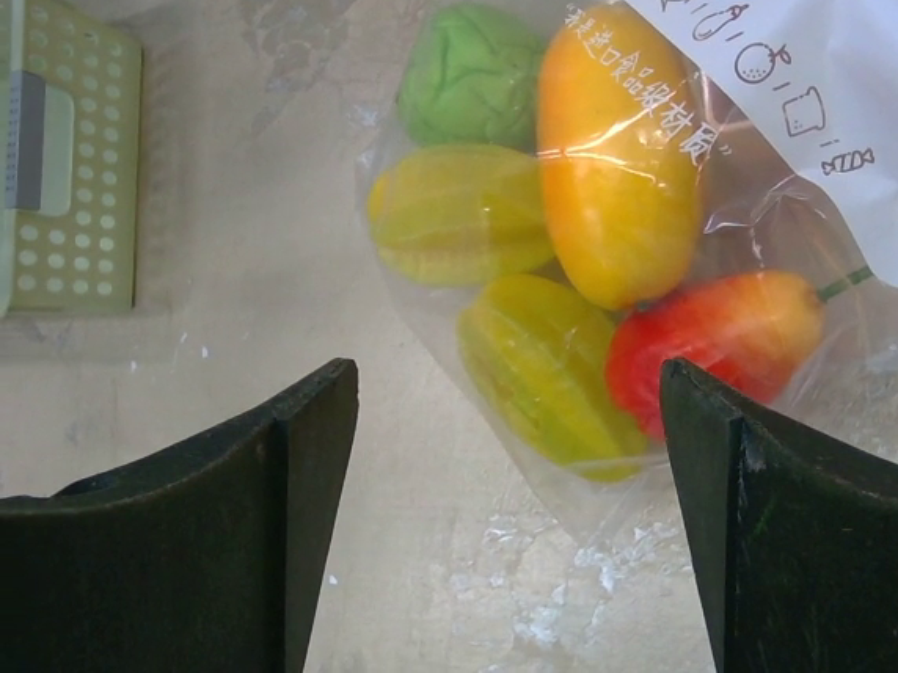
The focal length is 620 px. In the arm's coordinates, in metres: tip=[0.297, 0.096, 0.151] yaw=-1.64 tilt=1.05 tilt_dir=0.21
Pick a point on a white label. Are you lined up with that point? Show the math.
White label: pixel (859, 76)
Spot straight below the gripper: (613, 367)
Error right in the image ~ 0.080 m
Error up in the image ~ 0.065 m
Image right, in the arm's axes = (cos(yaw), sin(yaw)) = (cos(-1.64), sin(-1.64)) = (-0.069, -0.998)
Image up, in the arm's axes = (-sin(yaw), cos(yaw)) = (0.998, -0.069)
Move = error right * image right + error up * image up = 0.080 * (-0.069, -0.998) + 0.065 * (0.998, -0.069) = (0.059, -0.084) m
New position = tip + move = (0.297, 0.096) + (0.059, -0.084) = (0.356, 0.012) m
Distance to move = sqrt(0.059**2 + (-0.084)**2) = 0.103 m
Lined up (within 0.02 m)? 0.103 >= 0.02, so no
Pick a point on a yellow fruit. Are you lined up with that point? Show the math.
Yellow fruit: pixel (456, 214)
Spot straight below the gripper: (613, 367)
Error right in the image ~ -0.062 m
Error up in the image ~ 0.062 m
Image right, in the arm's axes = (cos(yaw), sin(yaw)) = (cos(-1.64), sin(-1.64)) = (-0.069, -0.998)
Image up, in the arm's axes = (-sin(yaw), cos(yaw)) = (0.998, -0.069)
Move = error right * image right + error up * image up = -0.062 * (-0.069, -0.998) + 0.062 * (0.998, -0.069) = (0.066, 0.058) m
New position = tip + move = (0.297, 0.096) + (0.066, 0.058) = (0.363, 0.154) m
Distance to move = sqrt(0.066**2 + 0.058**2) = 0.088 m
Lined up (within 0.02 m)? 0.088 >= 0.02, so no
